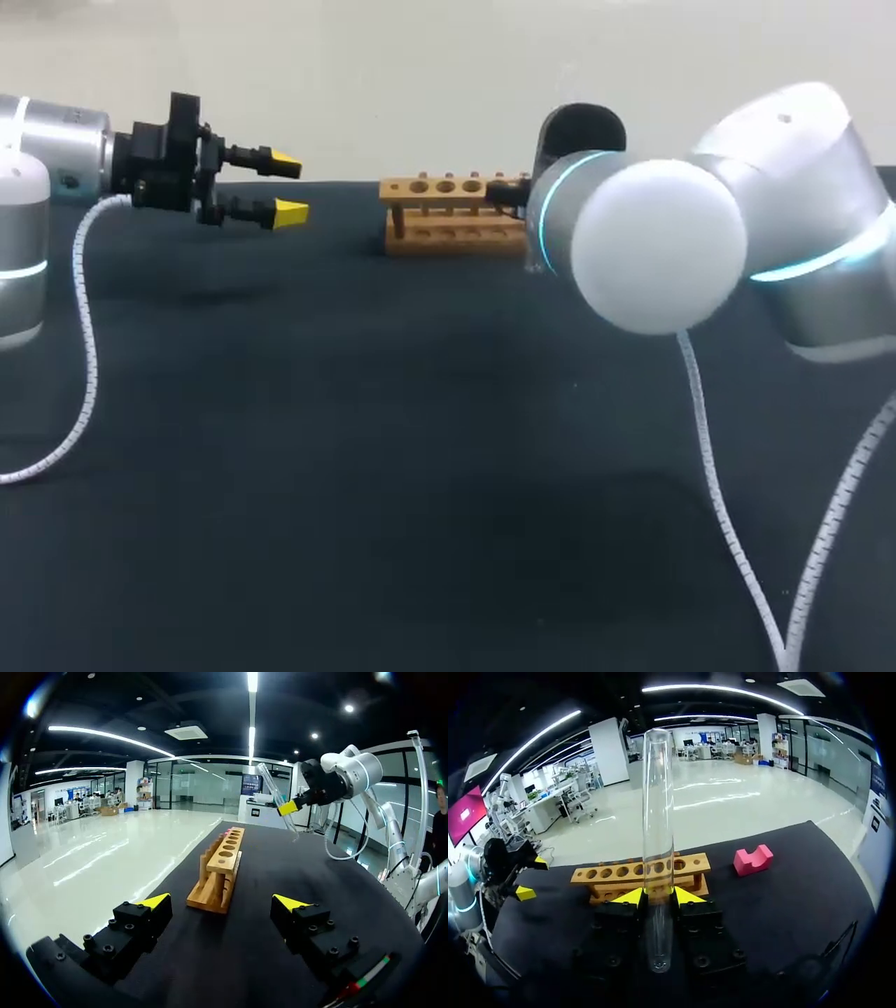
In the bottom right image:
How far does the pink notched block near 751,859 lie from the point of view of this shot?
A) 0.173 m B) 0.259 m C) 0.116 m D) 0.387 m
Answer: B
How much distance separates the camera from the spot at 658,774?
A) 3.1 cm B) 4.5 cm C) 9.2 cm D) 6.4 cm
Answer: C
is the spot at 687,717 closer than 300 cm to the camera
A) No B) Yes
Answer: A
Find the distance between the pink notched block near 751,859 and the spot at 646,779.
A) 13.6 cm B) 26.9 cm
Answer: B
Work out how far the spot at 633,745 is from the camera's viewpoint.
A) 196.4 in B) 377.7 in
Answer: A
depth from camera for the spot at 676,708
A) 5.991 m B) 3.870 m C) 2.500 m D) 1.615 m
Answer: B
